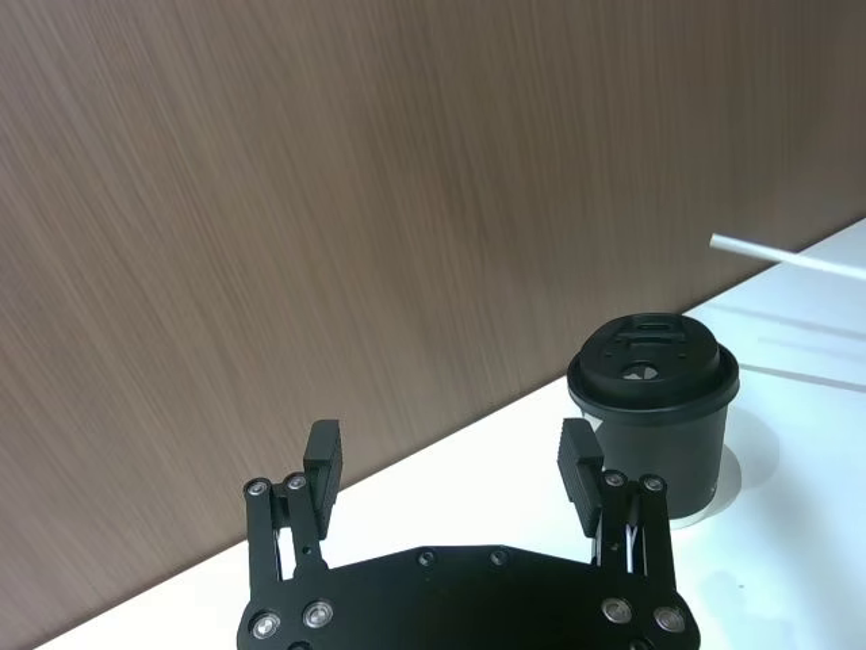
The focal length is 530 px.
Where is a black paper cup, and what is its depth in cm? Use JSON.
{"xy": [654, 375], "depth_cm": 27.1}
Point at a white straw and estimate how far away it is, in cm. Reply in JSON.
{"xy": [813, 263], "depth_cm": 52.7}
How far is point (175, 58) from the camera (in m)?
0.29
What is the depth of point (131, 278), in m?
0.32
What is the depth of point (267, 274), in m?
0.35
